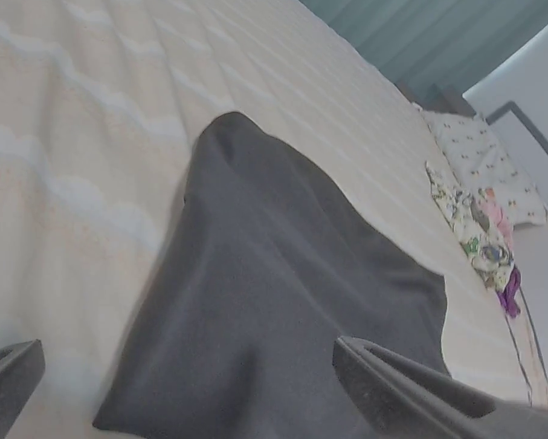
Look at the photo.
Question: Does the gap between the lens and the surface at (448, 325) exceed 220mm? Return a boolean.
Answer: true

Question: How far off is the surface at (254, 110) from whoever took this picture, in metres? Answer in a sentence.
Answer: The surface at (254, 110) appears at a camera distance of 0.291m.

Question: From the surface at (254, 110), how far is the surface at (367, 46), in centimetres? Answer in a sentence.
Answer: The distance from the surface at (254, 110) to the surface at (367, 46) is 162.9cm.

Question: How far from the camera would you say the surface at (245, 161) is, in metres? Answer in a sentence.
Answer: The surface at (245, 161) sits 0.205m from the camera.

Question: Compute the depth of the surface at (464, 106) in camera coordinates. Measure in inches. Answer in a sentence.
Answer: The surface at (464, 106) is at a depth of 66.9in.

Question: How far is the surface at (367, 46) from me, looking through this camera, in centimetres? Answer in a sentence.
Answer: The estimated depth of the surface at (367, 46) from the camera is 158.9cm.

